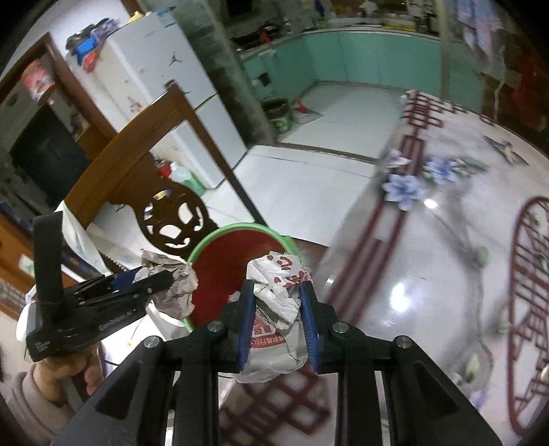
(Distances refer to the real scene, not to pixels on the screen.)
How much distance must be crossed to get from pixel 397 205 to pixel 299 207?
40.52 inches

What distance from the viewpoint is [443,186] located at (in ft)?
0.77

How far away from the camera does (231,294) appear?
50.7 centimetres

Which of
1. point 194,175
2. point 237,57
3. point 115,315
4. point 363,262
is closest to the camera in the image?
point 115,315

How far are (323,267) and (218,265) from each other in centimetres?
29.1

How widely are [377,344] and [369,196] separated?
9.82 inches

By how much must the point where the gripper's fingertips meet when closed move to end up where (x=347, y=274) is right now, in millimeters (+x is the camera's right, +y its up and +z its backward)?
(81, -11, -97)

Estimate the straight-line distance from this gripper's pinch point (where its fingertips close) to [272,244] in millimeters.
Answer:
291

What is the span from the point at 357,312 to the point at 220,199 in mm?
1476

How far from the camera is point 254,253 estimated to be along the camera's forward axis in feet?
1.61

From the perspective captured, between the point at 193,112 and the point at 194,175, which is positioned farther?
the point at 194,175

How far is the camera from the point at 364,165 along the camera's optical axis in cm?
127.4

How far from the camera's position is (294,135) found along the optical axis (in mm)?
1686

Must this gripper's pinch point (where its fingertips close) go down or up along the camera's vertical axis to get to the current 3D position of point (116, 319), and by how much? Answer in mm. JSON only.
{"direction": "down", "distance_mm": 31}

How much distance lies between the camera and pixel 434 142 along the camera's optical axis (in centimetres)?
27.9

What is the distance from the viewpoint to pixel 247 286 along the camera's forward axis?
11.1cm

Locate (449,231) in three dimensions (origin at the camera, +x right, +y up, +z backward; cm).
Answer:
(22.2, 0.0, -20.3)

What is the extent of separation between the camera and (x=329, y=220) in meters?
1.15

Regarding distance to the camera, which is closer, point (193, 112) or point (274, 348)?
point (274, 348)

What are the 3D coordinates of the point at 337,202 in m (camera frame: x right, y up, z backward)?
(0.366, 0.172, -1.195)

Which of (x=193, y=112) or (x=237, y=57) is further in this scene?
(x=237, y=57)

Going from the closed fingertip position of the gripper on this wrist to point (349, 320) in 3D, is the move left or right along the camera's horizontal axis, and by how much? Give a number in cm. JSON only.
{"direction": "right", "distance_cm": 7.7}

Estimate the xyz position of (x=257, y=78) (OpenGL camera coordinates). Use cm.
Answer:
(-16.0, 137.1, -152.3)

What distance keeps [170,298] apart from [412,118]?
52.7 centimetres

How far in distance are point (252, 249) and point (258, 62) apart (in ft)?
5.95

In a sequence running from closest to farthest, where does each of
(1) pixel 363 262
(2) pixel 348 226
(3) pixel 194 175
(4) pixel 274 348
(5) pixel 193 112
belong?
1. (4) pixel 274 348
2. (1) pixel 363 262
3. (2) pixel 348 226
4. (5) pixel 193 112
5. (3) pixel 194 175

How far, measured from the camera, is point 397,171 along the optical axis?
0.901ft
